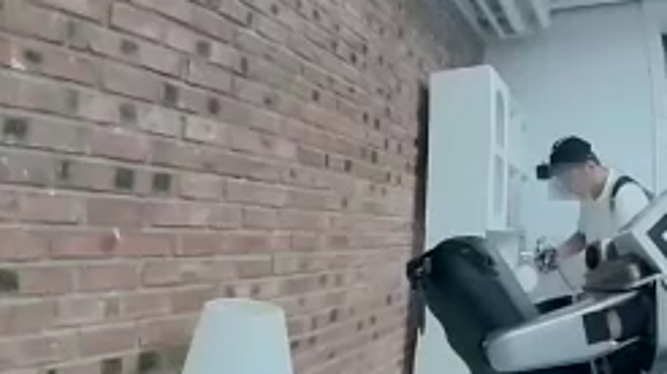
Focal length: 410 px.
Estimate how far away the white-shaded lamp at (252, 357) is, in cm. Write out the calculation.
Real size ≈ 17.5 cm
Edge pixels: (188, 357), (288, 357)
Size in the image = 288 − 188 = 100 px
Depth = focal length × real size ÷ size in the image = 410 × 17.5 ÷ 100 = 71.8 cm
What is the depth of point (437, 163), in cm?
161.9
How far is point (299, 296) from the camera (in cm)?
112.0
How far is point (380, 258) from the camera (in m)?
1.479
